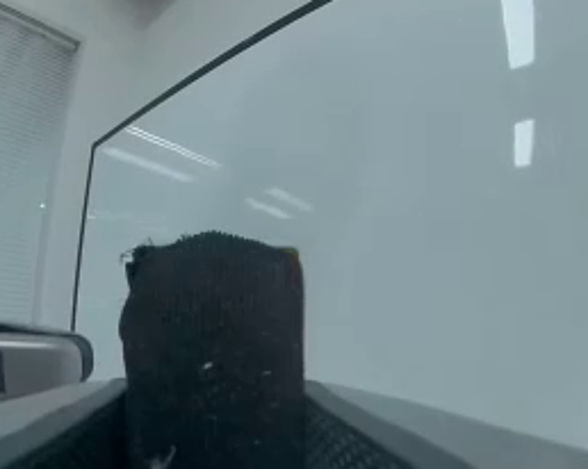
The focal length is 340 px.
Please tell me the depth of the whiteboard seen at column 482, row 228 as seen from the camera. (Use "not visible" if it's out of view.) 35.4 centimeters.
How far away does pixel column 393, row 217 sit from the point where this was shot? 40.6 centimeters.
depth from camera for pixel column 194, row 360 9.2 centimeters.
